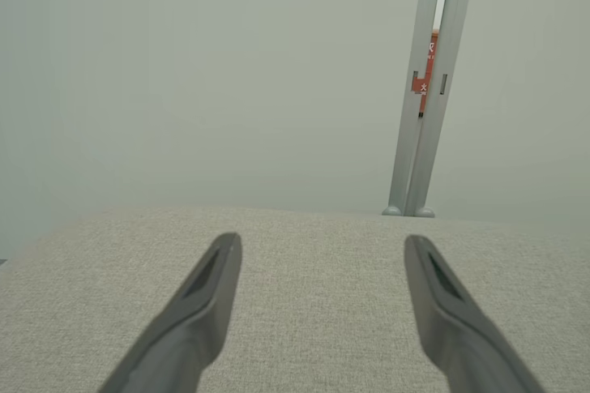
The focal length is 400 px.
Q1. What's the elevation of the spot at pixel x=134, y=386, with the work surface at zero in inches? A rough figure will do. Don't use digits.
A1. six inches

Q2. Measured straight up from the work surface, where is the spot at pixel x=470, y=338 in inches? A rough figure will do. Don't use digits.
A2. six inches

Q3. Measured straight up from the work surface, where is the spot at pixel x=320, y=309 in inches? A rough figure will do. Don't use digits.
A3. zero inches

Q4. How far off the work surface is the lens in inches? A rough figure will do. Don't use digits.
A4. eight inches

